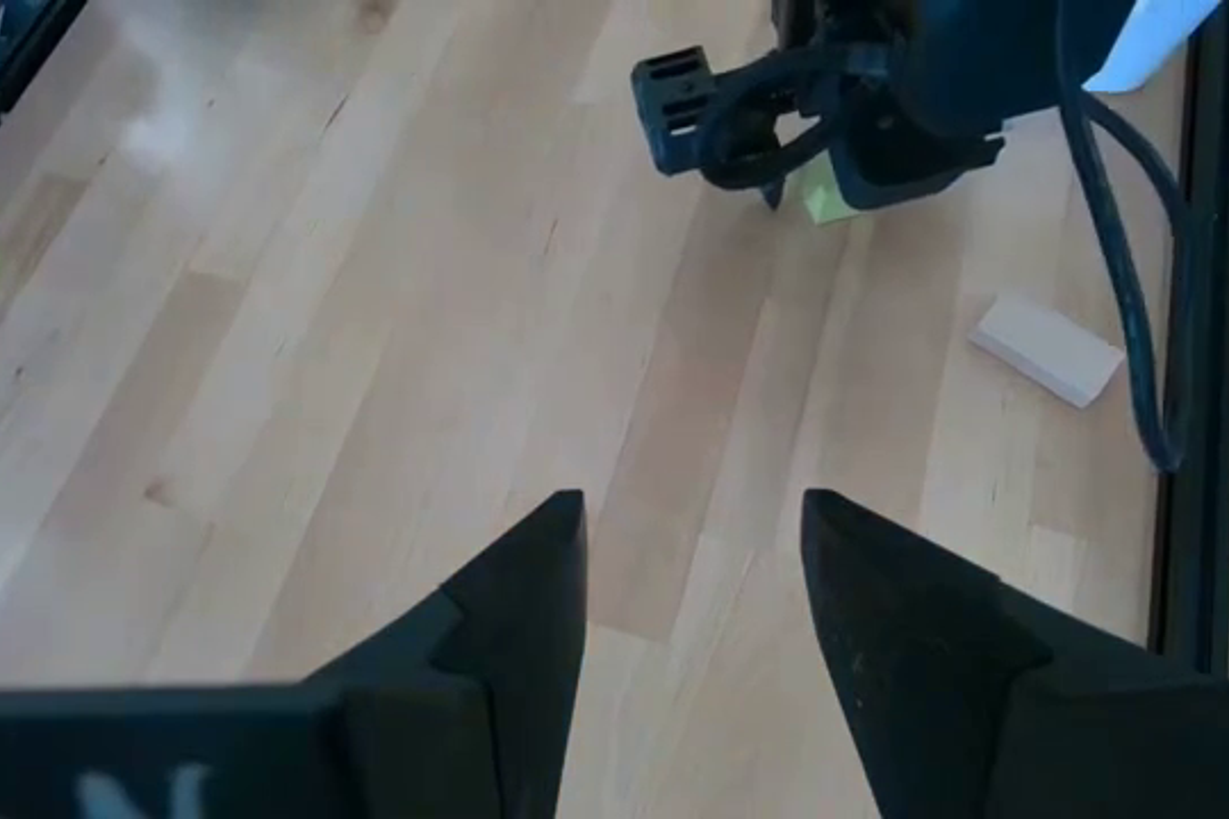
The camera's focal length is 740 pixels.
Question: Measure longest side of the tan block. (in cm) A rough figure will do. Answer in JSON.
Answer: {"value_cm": 6}

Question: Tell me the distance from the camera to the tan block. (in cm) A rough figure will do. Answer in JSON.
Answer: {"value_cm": 35}

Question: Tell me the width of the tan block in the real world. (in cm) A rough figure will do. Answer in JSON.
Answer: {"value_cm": 4}

